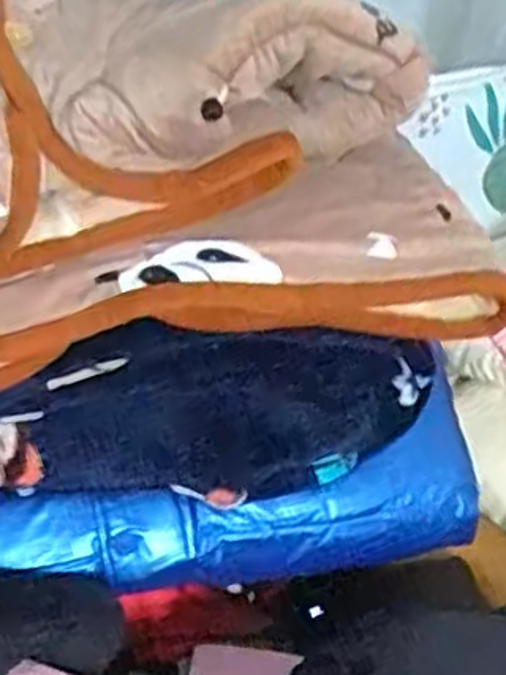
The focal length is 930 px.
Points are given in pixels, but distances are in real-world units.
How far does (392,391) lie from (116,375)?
0.575 ft

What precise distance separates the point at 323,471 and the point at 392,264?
14.2 cm

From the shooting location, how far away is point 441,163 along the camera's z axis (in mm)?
1001

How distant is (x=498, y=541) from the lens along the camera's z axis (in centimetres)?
80.3

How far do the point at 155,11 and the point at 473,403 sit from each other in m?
0.53

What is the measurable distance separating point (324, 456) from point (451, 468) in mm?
98

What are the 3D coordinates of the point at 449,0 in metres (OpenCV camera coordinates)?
(0.257, -0.444, 1.309)

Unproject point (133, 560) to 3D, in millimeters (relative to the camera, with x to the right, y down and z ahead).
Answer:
(-76, 142, 577)

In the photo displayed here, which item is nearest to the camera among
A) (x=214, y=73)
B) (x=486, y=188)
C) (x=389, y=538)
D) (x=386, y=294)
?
(x=214, y=73)

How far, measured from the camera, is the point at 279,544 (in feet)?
1.99

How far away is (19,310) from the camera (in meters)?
0.48

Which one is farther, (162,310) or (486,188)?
(486,188)

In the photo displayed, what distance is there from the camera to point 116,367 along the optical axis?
53.6cm

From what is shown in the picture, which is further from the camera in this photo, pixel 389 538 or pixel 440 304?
pixel 389 538

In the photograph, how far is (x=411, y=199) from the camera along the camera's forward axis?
591mm

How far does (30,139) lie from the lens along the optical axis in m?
0.46

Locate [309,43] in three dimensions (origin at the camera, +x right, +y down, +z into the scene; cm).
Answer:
(2.6, -14.4, 47.8)

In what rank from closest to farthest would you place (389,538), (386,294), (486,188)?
(386,294) < (389,538) < (486,188)

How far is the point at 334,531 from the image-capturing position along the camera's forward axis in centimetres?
61.6

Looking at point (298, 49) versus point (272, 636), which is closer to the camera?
point (298, 49)

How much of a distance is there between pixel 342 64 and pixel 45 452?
276 mm

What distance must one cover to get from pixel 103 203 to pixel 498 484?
0.49 metres

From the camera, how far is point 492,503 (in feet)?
2.71
